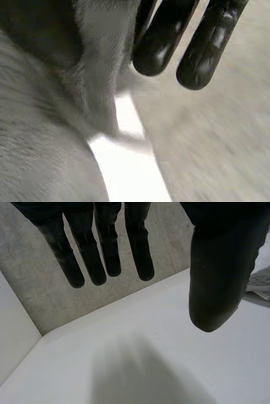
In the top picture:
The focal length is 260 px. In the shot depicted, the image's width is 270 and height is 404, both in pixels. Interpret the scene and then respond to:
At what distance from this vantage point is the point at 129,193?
443 millimetres

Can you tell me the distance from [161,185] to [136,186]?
0.477 feet

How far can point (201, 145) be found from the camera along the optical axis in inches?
24.12

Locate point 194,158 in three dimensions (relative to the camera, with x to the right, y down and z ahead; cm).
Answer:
(13.4, 13.0, 61.4)

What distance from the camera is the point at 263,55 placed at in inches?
22.92

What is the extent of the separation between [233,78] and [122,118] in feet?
0.87

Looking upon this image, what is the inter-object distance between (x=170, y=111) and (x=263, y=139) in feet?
0.66

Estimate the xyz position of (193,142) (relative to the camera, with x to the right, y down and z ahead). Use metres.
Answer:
(0.132, 0.094, 0.619)

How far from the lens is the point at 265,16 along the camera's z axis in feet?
1.92

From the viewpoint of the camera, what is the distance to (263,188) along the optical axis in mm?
562

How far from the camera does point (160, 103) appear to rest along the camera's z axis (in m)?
0.65

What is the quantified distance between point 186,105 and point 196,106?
0.02m

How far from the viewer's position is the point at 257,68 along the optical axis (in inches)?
22.99

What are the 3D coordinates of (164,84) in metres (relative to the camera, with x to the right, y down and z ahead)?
(0.072, -0.042, 0.654)

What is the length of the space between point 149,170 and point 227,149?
0.17 m

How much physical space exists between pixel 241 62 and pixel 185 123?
0.18 m

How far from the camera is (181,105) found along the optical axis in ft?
2.09

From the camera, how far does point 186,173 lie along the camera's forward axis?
0.62m
